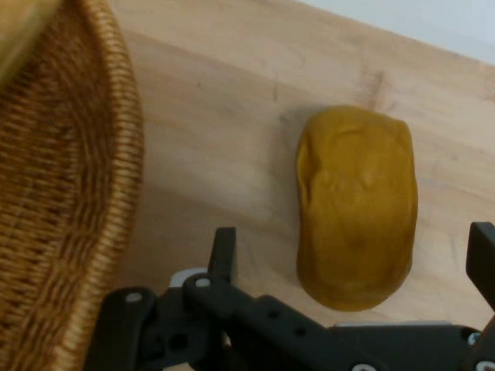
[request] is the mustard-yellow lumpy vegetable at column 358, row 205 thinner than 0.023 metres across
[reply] No.
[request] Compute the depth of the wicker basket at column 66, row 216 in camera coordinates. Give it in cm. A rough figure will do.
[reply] 26 centimetres.
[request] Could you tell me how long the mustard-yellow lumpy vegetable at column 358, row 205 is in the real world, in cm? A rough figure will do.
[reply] 10 centimetres.
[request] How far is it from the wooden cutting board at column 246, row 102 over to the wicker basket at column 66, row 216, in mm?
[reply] 108 millimetres.
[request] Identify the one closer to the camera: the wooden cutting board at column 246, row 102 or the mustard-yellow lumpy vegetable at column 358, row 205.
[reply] The mustard-yellow lumpy vegetable.
